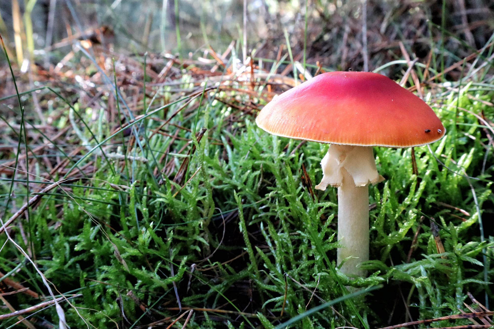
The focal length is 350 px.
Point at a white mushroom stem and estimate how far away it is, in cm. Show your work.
Position in the image: (351, 200)
Edges: (348, 145), (356, 275)
Size in the image = √((356 − 348)² + (275 − 145)²) = 130 px
Actual size ≈ 8.0 cm
Depth = focal length × actual size ÷ size in the image = 350 × 8.0 ÷ 130 = 21.5 cm
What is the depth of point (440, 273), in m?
0.219
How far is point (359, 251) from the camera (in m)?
0.223
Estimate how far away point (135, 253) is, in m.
0.228
